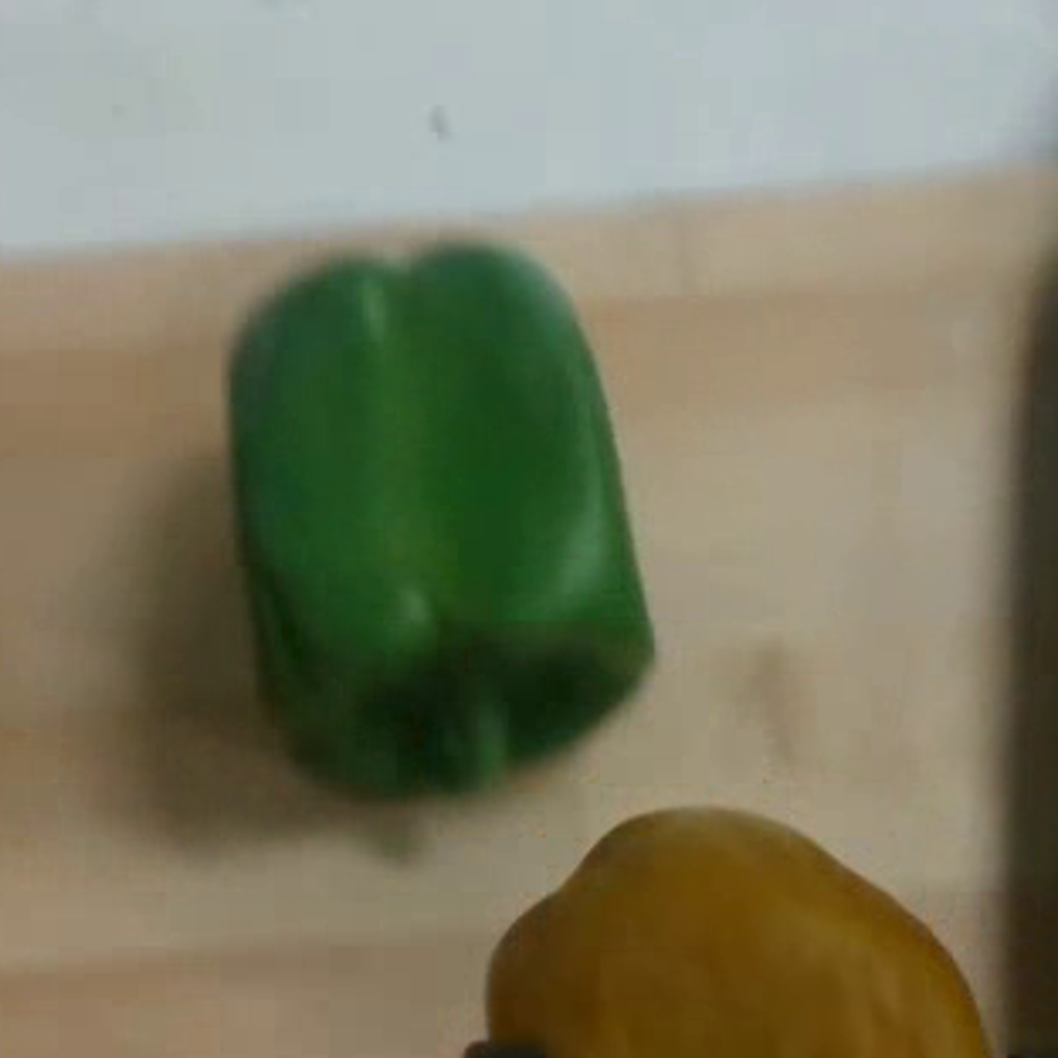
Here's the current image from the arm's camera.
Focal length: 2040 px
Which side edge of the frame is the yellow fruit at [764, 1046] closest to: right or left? right
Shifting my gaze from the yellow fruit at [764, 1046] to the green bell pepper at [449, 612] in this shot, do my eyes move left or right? left
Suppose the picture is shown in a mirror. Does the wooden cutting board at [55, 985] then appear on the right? yes
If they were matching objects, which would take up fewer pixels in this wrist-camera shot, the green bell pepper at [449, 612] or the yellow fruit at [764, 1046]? the green bell pepper
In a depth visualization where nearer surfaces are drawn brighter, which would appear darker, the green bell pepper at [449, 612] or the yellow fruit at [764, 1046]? the green bell pepper
